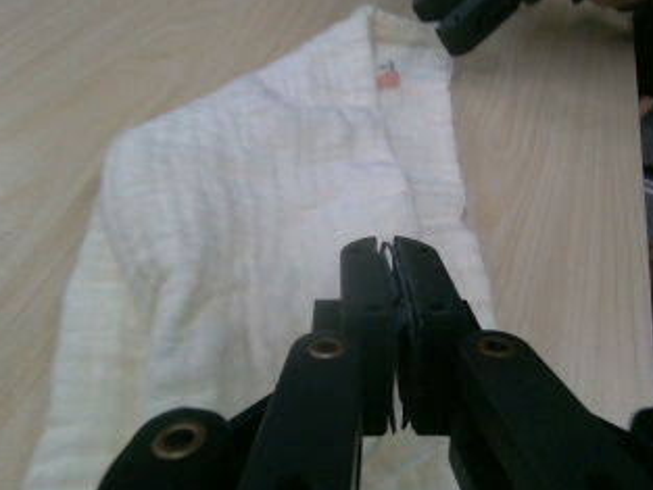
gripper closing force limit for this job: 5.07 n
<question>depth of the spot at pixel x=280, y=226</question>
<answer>6.4 in</answer>
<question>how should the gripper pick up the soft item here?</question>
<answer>gently pinch a fold or edge</answer>
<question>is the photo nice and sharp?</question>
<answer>no, it looks a bit soft and grainy.</answer>
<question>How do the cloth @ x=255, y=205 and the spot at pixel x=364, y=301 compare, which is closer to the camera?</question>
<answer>The spot at pixel x=364, y=301</answer>
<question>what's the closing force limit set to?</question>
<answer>the closing force limit is 5.07 n.</answer>
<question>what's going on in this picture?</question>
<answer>a black gripper is held over a crinkly white cloth with a small orange fruit-like mark, lying on a light wood-grain surface, with part of another black device at the top right.</answer>
